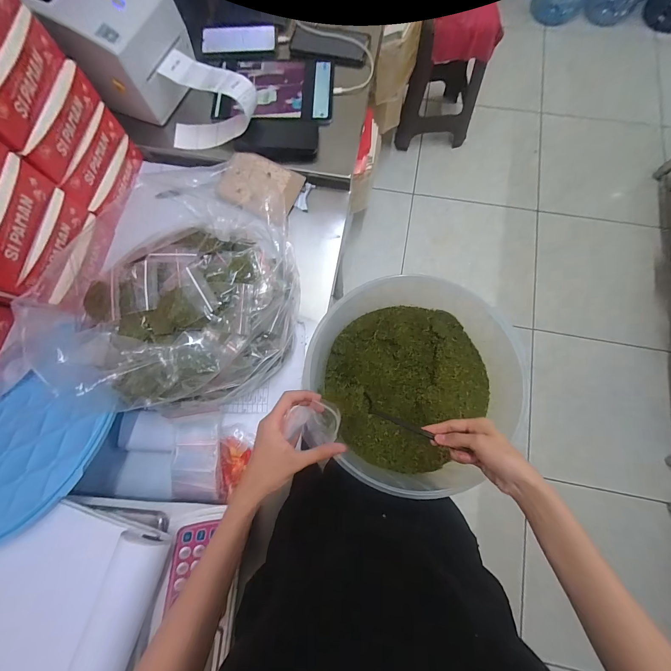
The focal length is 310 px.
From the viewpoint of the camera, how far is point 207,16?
72.1 cm

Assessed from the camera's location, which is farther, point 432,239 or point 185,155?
point 432,239

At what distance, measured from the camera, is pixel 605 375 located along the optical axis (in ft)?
4.55

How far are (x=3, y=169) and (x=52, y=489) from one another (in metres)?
0.44

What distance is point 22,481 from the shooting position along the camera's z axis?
40.1 centimetres

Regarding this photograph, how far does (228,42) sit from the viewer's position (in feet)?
2.30

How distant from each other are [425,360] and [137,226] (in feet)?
2.29

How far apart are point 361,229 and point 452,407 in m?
1.24

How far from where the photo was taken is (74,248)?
0.53 metres

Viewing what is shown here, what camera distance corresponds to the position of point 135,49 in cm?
54.0

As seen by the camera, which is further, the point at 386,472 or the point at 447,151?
the point at 447,151

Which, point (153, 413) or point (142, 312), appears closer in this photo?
point (142, 312)

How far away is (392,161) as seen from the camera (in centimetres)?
166.8

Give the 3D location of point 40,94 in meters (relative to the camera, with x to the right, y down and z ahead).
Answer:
(-0.430, -0.351, 0.444)

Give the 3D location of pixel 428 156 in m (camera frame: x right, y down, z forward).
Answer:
(0.528, -1.017, 1.731)

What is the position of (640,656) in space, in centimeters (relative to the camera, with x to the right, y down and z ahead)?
(25.6, 26.9, 25.6)

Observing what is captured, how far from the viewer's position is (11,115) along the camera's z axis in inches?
16.23

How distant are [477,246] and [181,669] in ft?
5.56

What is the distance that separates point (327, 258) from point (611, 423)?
60.60 inches

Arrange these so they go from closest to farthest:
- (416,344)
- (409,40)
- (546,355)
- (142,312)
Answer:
(142,312), (416,344), (409,40), (546,355)

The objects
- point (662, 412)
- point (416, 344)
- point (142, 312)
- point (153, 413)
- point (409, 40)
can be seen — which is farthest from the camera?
point (662, 412)

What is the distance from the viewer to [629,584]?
1.24 m

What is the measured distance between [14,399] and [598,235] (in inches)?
88.41
